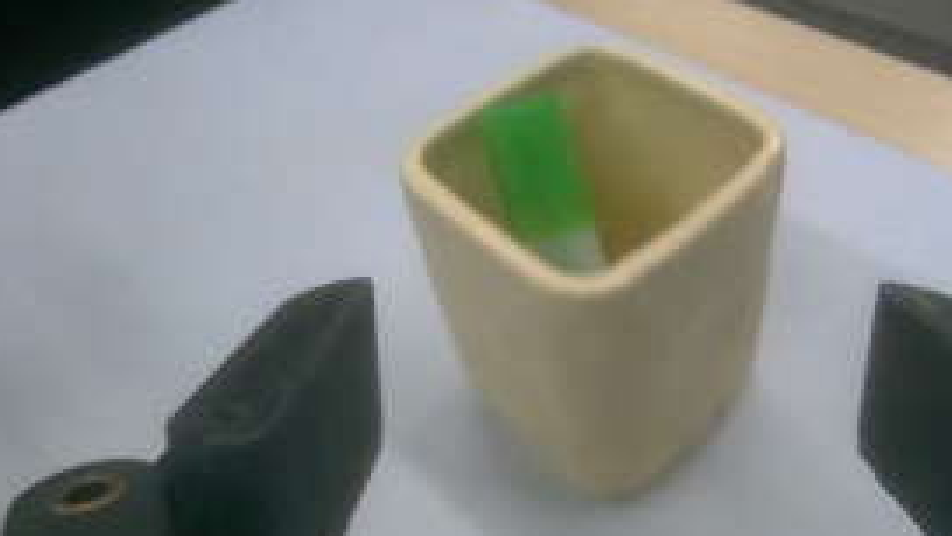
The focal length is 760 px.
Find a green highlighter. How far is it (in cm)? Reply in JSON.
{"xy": [523, 124], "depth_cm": 20.9}
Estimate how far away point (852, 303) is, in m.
0.298
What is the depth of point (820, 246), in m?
0.318
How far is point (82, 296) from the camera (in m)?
0.342
